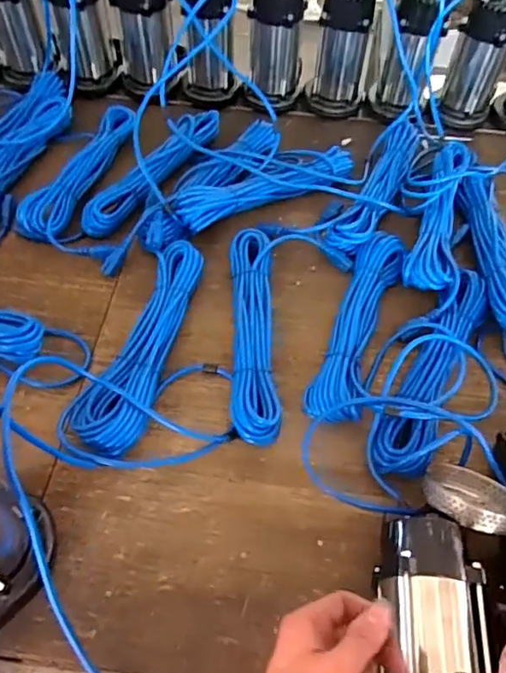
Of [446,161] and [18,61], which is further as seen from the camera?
[18,61]

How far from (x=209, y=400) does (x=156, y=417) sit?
8.2 centimetres

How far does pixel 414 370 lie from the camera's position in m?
0.733

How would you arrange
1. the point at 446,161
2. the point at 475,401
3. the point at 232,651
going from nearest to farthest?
the point at 232,651, the point at 475,401, the point at 446,161

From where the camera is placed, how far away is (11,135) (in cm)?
100.4

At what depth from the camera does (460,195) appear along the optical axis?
3.129 feet

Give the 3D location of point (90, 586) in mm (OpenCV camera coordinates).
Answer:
(-178, 274, 590)

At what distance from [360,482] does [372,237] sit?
0.393 meters

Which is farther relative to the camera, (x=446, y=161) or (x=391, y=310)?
(x=446, y=161)

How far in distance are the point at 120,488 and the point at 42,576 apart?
0.137m

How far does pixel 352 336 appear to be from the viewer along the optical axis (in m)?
0.754

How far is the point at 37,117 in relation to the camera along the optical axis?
3.372ft

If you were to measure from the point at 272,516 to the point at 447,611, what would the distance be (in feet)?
0.694

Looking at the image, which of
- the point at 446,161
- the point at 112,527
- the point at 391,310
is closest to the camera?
the point at 112,527

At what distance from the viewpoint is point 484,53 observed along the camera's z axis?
3.337ft

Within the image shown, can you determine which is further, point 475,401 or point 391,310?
point 391,310

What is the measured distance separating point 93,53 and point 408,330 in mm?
856

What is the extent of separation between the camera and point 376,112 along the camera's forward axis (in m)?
1.129

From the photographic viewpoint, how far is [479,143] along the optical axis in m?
1.185

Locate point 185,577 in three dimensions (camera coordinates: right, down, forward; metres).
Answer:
(-0.075, 0.268, 0.599)

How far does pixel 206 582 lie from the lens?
0.597m

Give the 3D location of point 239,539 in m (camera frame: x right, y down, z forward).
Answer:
(-0.015, 0.236, 0.627)

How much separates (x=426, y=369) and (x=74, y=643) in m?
0.528
